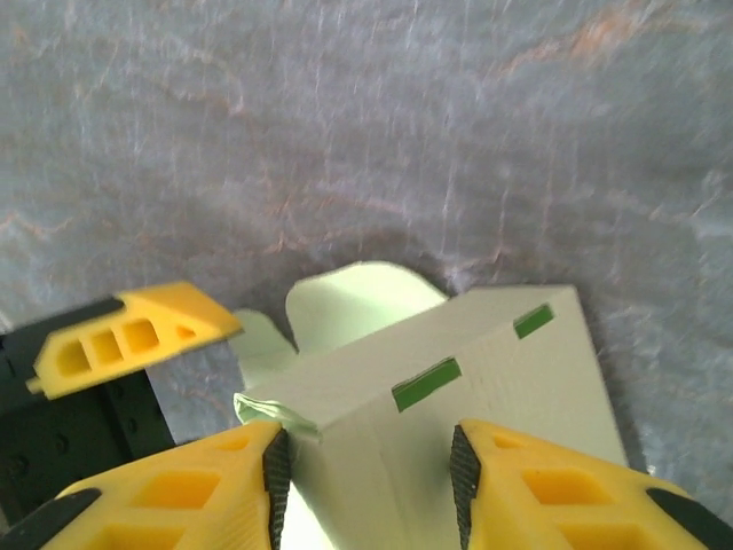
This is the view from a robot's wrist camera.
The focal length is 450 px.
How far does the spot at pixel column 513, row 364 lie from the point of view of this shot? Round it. 12 centimeters
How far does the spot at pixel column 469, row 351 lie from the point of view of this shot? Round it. 11 centimeters
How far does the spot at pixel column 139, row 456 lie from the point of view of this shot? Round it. 19 centimeters
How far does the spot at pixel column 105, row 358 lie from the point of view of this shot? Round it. 15 centimeters
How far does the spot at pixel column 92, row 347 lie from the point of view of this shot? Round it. 15 centimeters
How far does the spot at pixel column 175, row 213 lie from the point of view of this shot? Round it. 26 centimeters
